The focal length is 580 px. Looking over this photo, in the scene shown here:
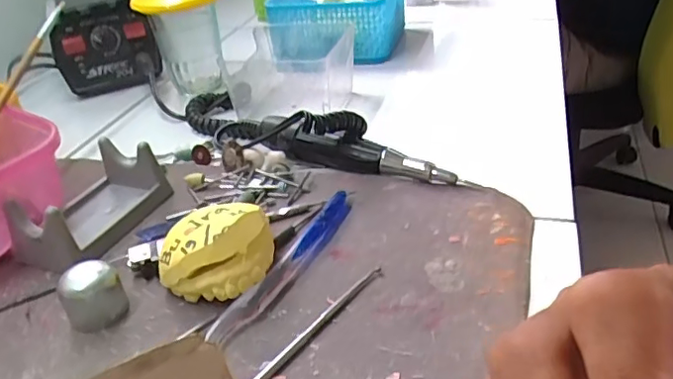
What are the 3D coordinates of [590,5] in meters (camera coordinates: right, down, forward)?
(0.481, -0.349, 1.110)

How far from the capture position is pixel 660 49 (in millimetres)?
1147

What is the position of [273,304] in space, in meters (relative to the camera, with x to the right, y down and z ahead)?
(-0.033, 0.060, 0.306)

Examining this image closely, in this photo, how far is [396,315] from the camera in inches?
11.42

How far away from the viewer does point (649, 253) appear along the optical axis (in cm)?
155.5

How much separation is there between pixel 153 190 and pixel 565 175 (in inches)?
29.19

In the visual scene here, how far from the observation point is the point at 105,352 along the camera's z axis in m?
0.290

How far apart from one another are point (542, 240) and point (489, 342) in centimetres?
10.9

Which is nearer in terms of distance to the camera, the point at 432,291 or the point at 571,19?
the point at 432,291

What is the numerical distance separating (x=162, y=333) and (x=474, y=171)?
2.280 feet

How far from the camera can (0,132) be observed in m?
0.436

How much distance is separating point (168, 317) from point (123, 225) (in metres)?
0.102

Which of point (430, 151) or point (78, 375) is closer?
point (78, 375)

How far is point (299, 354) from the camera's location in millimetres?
274

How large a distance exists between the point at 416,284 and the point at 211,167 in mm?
205

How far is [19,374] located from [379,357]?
0.576 feet

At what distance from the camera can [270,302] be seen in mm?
305

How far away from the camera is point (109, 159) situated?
0.416 meters

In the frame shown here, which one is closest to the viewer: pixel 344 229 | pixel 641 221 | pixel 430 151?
pixel 344 229

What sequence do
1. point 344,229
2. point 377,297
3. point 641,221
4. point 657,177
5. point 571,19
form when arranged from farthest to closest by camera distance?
point 657,177 > point 641,221 > point 571,19 > point 344,229 > point 377,297

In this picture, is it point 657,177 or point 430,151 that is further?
point 657,177

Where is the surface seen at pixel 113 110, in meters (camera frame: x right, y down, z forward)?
(-0.236, -0.084, 0.618)

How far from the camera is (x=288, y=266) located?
12.52 inches
